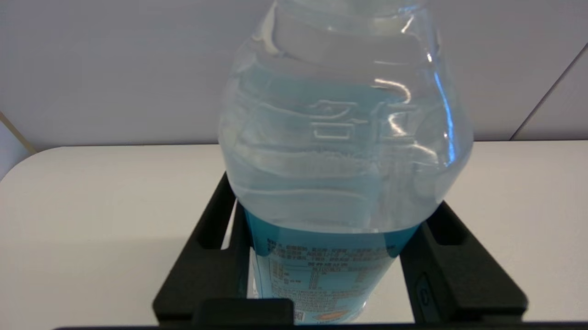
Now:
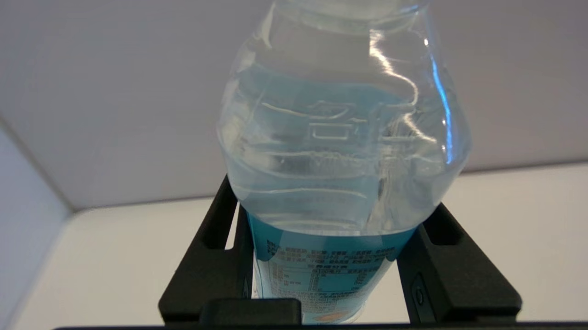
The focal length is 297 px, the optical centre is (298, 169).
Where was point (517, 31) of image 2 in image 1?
out of view
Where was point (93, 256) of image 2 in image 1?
[56, 222]
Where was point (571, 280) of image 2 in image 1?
out of view
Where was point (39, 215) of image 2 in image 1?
out of view
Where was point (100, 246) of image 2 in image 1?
[72, 203]
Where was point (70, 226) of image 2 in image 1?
[24, 164]
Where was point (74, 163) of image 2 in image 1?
[18, 38]
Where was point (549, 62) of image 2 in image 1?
out of view
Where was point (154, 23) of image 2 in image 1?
out of view
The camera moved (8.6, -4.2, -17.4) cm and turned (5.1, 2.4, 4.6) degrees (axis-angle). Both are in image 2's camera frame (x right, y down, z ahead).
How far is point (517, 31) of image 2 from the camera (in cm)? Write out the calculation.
Match in image 1: out of view, so can't triangulate
Estimated depth ≈ 32.0 cm
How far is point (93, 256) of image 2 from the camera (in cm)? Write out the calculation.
Match in image 1: (56, 222)
Lens distortion: small
With the camera's turn undone = (56, 222) rotated by (-5.1, -2.4, -4.6) degrees = (35, 273)
Shift in x = 35 - 93 = -58 px
Pixels from centre = 35 - 298 = -263 px
Depth = (focal length × move right - pixels from centre × move ahead) / shift = (297 × 8.6 - (-263) × (-17.4)) / (-58) = (2554.2 - 4576.2) / (-58) = -2022 / (-58) = 34.9 cm
